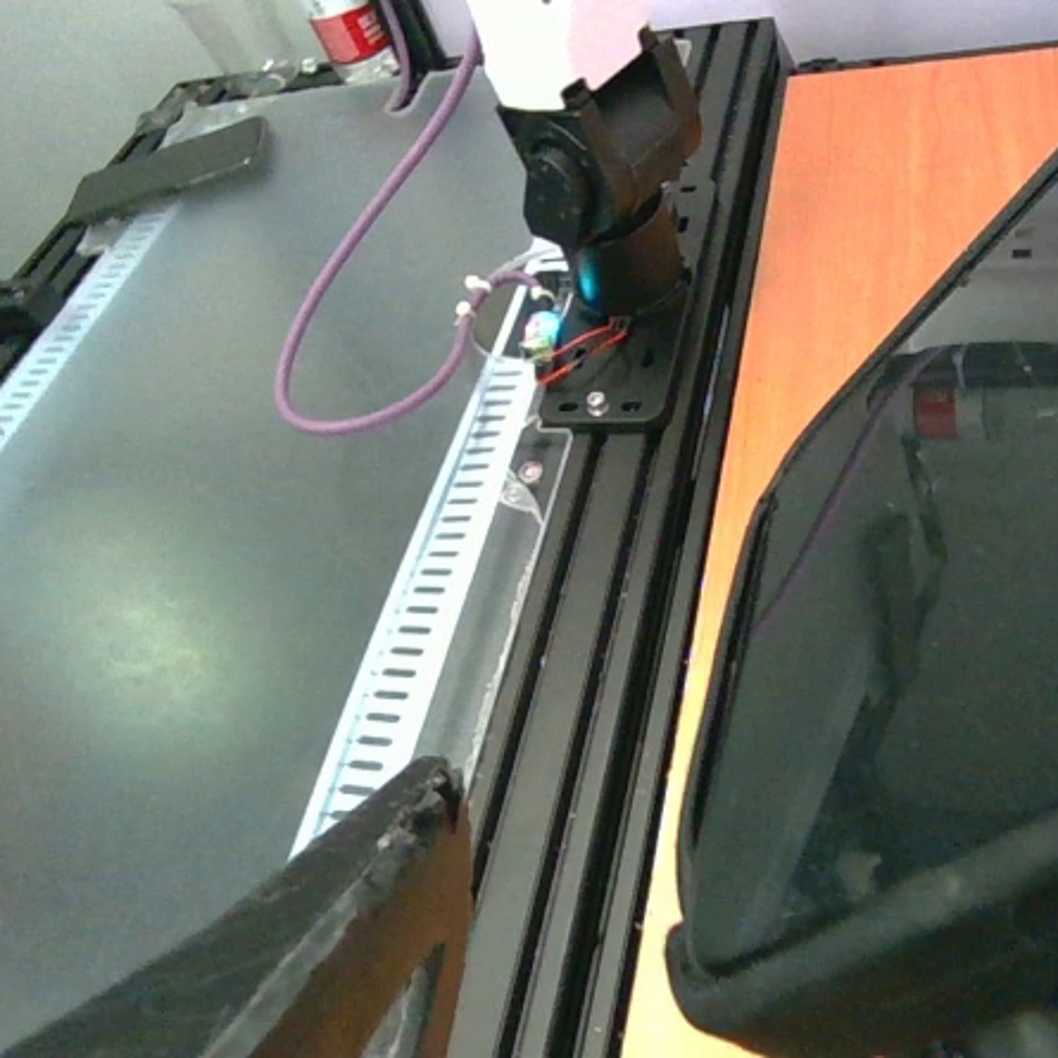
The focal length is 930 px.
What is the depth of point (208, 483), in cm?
53.6
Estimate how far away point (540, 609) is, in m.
0.431
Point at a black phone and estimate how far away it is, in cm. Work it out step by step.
Position in the image: (112, 191)
Edge pixels: (70, 206), (266, 138)
Size in pixels = sqrt((266 - 70)**2 + (206 - 138)**2) = 207 px
Actual size ~ 17.7 cm
Distance from the camera = focal length * actual size / size in pixels = 930 * 17.7 / 207 = 79.5 cm
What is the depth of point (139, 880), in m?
0.396
